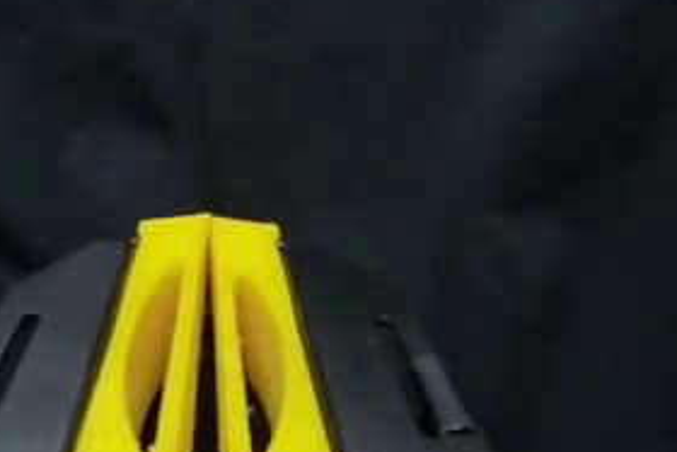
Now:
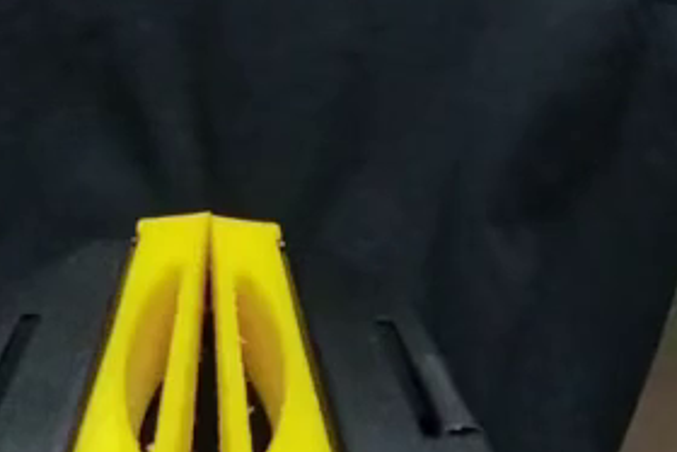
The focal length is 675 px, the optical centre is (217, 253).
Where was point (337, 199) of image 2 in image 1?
[351, 194]
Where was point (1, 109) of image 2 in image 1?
[34, 144]
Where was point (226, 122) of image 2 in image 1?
[241, 130]
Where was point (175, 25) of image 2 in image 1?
[187, 42]
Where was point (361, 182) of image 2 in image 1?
[382, 175]
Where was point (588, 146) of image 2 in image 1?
[632, 108]
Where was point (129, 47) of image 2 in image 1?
[146, 69]
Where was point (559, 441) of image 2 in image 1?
[622, 435]
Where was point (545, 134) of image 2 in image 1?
[580, 101]
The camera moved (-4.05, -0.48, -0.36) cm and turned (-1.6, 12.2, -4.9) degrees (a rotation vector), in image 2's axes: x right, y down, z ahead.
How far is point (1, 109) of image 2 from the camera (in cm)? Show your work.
In image 1: (34, 144)
Lens distortion: too large to triangulate
Estimated depth: about 24.0 cm
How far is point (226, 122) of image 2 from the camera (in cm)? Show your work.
In image 1: (241, 130)
Lens distortion: small
Without the rotation = (241, 130) rotated by (1.6, -12.2, 4.9) degrees = (107, 105)
Disparity in x = 107 - 226 = -119 px
Pixels from centre = 107 - 217 = -110 px
Depth = (focal length * move right - pixels from centre * move ahead) / disparity = (675 * (-4.05) - (-110) * (-0.36)) / (-119) = (-2733.75 - 39.6) / (-119) = -2773.35 / (-119) = 23.3 cm
